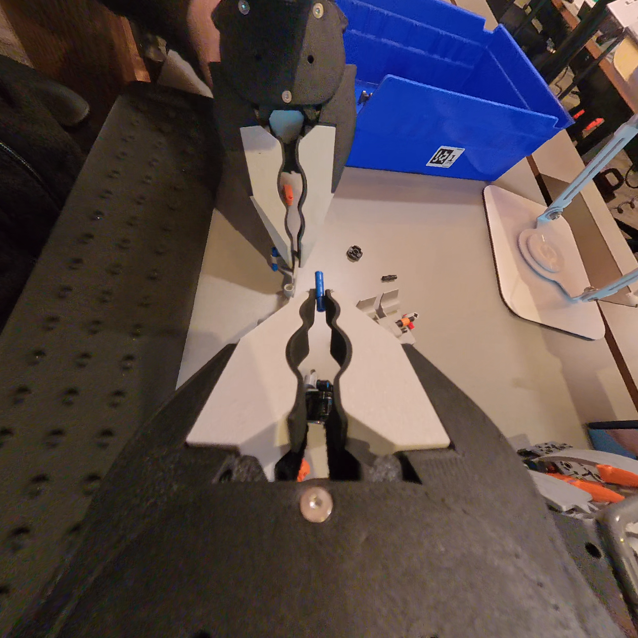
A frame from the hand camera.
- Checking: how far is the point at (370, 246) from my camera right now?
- about 0.297 metres
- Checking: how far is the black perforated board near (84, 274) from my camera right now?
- about 0.182 metres
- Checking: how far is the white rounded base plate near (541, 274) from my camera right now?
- about 0.363 metres
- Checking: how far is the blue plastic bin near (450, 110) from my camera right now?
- about 0.283 metres
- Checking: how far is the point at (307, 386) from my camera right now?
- about 0.198 metres
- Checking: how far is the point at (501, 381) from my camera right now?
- about 0.279 metres
